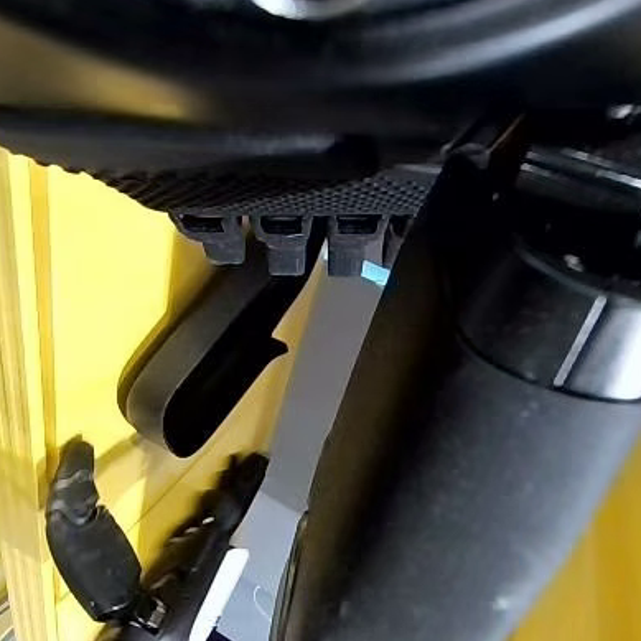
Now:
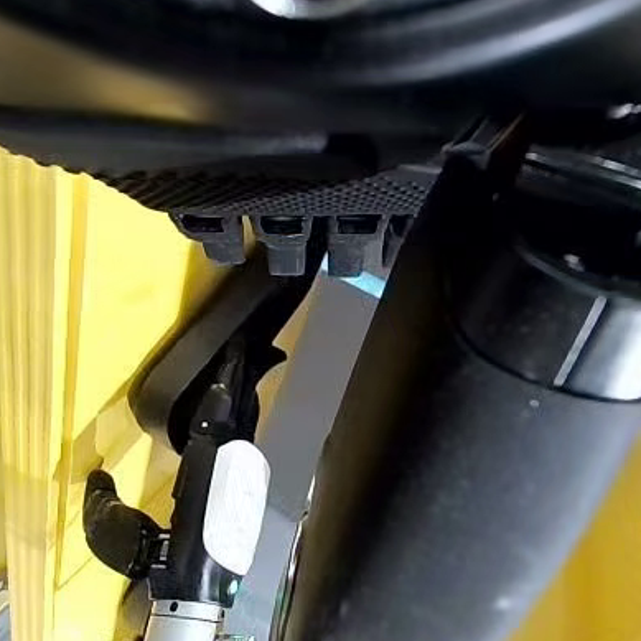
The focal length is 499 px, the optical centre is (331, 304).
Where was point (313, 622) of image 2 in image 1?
on the gripper
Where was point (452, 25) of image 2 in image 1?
on the gripper
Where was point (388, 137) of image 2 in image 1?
on the gripper
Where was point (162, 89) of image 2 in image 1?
on the gripper
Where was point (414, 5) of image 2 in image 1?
on the gripper
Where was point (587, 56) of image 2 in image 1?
on the gripper
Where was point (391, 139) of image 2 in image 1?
on the gripper
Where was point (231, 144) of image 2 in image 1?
on the gripper
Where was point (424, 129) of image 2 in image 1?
on the gripper
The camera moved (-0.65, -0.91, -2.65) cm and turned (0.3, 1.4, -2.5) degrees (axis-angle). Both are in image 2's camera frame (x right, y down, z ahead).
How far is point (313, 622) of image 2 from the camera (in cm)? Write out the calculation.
Match in image 1: it moves with the camera, so can't triangulate
Depth by eye ≈ 8.5 cm
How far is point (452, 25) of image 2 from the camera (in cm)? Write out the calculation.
Match in image 1: it moves with the camera, so can't triangulate
Depth by eye ≈ 4.2 cm
